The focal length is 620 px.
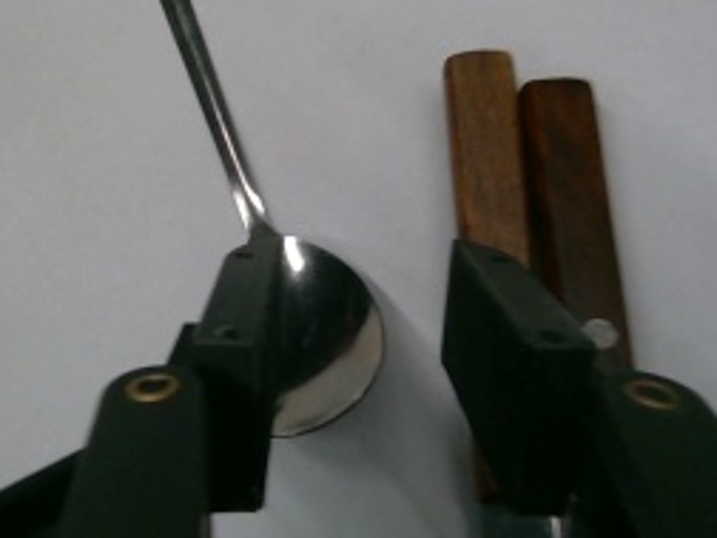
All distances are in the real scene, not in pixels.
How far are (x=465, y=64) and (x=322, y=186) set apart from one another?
43mm

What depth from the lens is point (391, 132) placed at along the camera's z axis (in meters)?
0.15

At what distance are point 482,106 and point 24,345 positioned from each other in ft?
0.39

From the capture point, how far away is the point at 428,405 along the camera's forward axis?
0.417ft

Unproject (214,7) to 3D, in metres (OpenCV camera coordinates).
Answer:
(-0.042, -0.076, 0.173)

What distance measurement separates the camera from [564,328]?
7.8cm

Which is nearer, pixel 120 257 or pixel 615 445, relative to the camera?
pixel 615 445

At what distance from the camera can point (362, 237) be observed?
0.466 feet

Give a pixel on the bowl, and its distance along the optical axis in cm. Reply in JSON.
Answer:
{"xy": [337, 328], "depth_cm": 11.4}

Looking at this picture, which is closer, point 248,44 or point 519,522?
point 519,522

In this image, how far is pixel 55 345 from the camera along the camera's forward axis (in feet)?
0.46

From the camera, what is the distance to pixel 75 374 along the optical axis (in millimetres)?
136

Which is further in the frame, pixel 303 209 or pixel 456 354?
pixel 303 209

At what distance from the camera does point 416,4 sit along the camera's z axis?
0.543 ft

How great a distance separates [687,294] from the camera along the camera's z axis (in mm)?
131

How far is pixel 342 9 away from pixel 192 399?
134mm

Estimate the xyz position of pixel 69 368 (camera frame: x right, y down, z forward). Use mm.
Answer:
(-66, 23, 136)
